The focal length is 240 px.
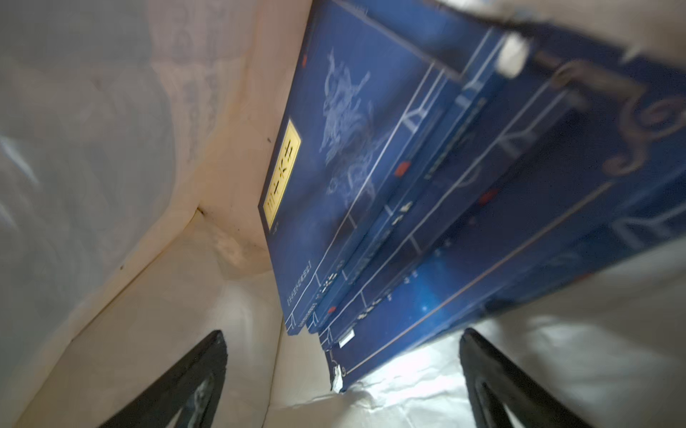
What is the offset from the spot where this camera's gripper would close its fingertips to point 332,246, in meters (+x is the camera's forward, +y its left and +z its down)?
(0.030, 0.004, -0.033)

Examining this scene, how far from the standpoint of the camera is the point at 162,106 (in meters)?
0.124

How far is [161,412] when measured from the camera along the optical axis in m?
0.063

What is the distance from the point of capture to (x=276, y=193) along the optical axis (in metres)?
0.188

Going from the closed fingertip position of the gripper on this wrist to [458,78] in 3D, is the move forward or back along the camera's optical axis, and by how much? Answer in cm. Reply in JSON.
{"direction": "back", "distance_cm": 2.6}

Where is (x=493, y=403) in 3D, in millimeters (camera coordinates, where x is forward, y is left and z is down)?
(80, -52, 60)

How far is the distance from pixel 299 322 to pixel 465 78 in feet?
0.497

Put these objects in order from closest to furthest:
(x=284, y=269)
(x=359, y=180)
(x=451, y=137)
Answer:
(x=451, y=137) → (x=359, y=180) → (x=284, y=269)

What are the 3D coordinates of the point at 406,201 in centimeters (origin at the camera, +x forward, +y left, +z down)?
(9.3, -2.6, -0.3)

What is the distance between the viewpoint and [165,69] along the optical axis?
0.119 metres

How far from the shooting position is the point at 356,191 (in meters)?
0.107

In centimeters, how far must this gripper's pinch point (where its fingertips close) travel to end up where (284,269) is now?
9.3

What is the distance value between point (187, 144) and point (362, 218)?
0.121 meters

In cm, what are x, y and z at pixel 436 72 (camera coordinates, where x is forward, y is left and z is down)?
(7.3, -3.0, -4.0)

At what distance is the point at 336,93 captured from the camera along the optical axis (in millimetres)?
118

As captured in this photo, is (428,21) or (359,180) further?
(359,180)

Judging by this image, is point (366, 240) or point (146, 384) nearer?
point (366, 240)

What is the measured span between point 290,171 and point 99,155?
0.312 ft

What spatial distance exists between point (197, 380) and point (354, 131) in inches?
4.08

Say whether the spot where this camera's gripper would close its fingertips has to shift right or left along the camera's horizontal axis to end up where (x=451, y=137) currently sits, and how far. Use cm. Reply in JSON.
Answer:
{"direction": "right", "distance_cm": 3.5}

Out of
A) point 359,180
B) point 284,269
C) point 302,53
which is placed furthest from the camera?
point 284,269

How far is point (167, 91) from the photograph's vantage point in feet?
0.408

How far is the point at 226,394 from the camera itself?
6.20 inches

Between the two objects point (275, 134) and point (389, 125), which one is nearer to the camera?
point (389, 125)

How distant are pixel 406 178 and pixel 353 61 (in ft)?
0.187

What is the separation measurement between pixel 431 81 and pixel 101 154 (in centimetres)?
13.9

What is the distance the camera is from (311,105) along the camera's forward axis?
14.0 centimetres
